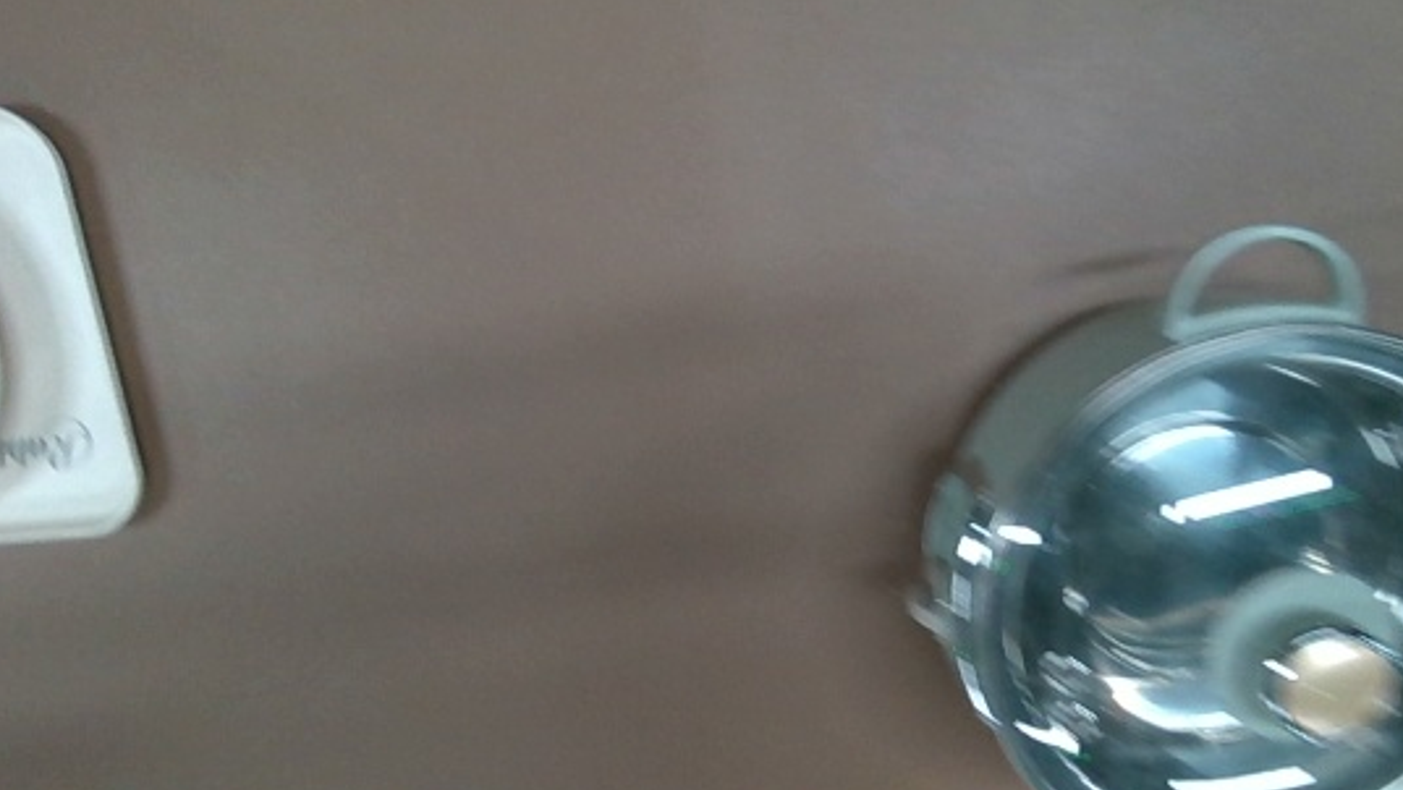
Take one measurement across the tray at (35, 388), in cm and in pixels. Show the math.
Actual span ≈ 21.1 cm
Edge pixels: (56, 147), (56, 540)
Span in pixels = 540 − 147 = 393 px
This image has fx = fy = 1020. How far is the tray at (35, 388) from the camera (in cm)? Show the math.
Depth = focal length × actual span ÷ span in pixels = 1020 × 21.1 ÷ 393 = 54.8 cm
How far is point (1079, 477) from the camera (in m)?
0.45
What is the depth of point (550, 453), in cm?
53.9
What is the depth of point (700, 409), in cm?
52.9
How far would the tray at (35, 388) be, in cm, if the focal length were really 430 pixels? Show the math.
Depth = focal length × actual span ÷ span in pixels = 430 × 21.1 ÷ 393 = 23.1 cm
